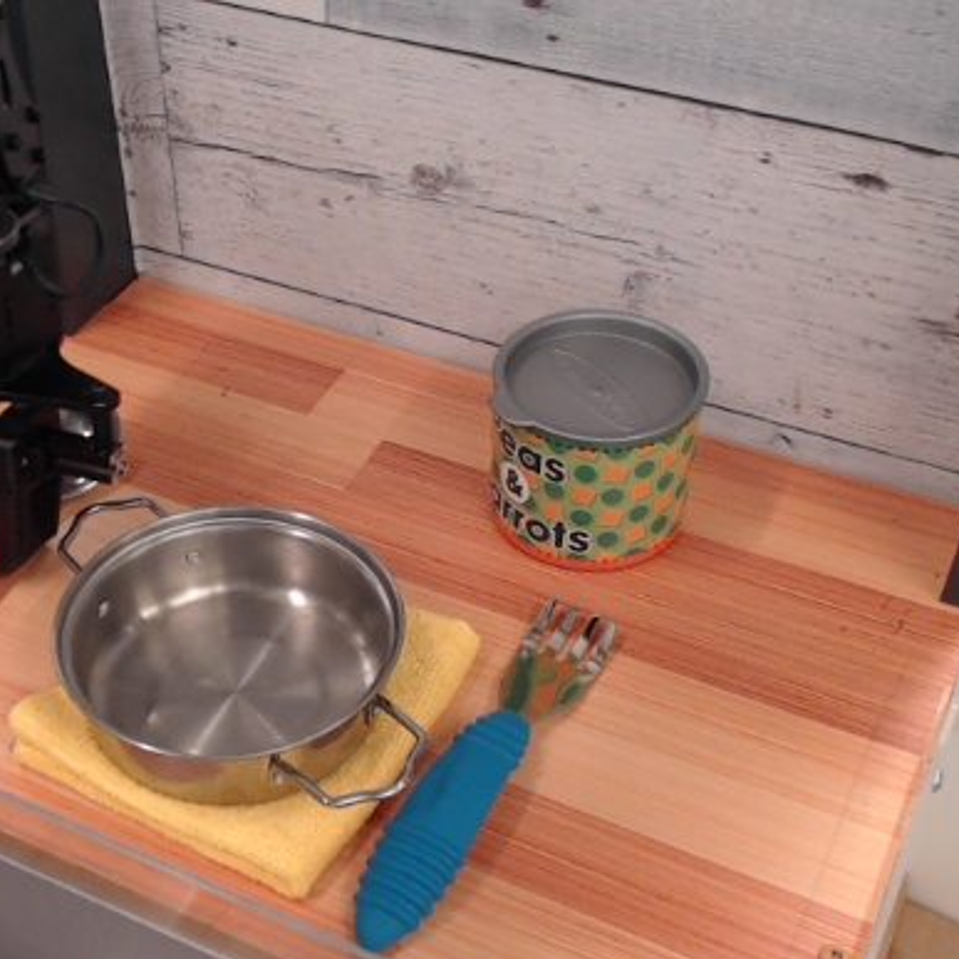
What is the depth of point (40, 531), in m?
0.500
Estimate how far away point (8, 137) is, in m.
0.426
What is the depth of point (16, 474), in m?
0.466
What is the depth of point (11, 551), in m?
0.486
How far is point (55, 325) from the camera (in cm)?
48.7
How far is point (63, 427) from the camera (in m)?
0.481
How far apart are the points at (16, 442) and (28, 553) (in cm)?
4.2
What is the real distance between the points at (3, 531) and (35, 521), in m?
0.016
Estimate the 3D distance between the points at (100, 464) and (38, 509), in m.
0.042
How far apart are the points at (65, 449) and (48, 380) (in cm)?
2.2
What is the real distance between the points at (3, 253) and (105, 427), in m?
0.059
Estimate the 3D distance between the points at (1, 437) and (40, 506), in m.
0.039
